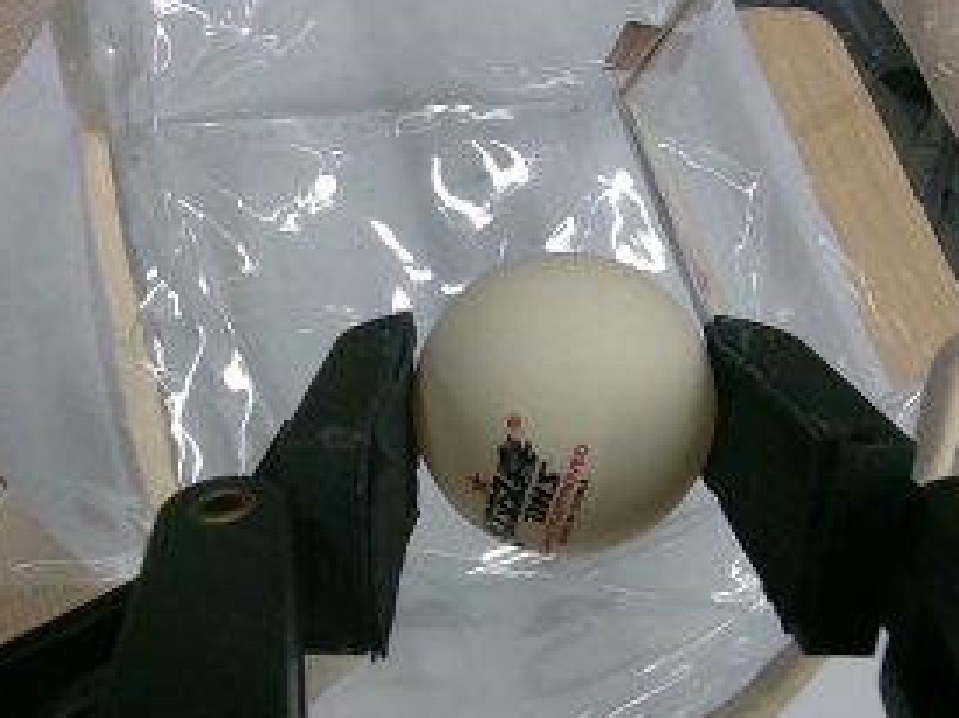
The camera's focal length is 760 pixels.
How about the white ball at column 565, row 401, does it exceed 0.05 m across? no
